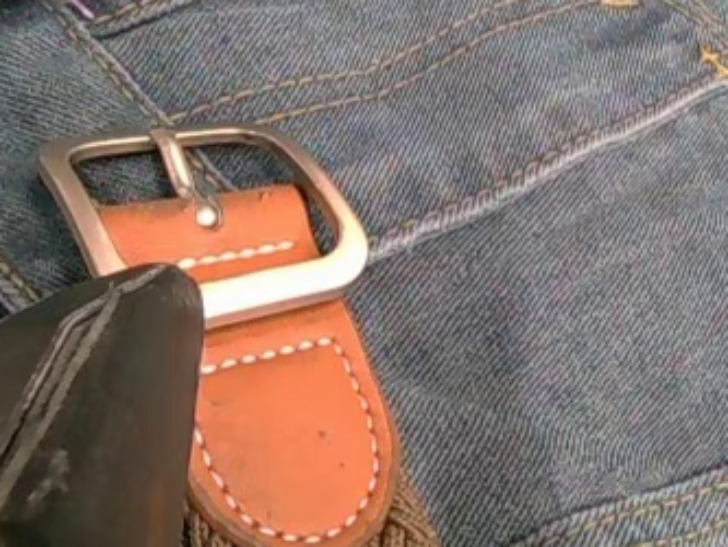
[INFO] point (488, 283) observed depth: 6 in
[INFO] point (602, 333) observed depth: 6 in
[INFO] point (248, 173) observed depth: 6 in
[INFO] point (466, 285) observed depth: 6 in
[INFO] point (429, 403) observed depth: 5 in
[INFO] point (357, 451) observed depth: 5 in
